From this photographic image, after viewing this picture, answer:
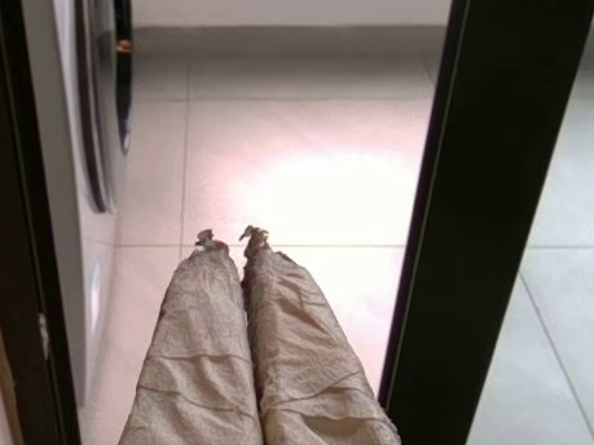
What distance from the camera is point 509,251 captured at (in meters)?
0.75

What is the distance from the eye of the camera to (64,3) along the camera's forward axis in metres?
1.11

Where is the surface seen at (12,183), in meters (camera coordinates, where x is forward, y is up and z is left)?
(0.707, 0.035, 0.245)

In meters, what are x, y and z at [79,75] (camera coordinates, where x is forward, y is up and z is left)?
(1.214, 0.212, 0.315)

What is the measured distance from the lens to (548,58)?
0.64 metres

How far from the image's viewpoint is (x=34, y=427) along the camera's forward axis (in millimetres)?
916

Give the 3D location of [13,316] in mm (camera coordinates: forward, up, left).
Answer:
(809, -92, 283)

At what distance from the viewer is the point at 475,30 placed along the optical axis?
0.63 m

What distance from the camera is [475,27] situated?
0.63 metres

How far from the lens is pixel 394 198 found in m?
2.14

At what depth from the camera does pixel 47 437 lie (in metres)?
0.93

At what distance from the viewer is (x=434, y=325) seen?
31.65 inches
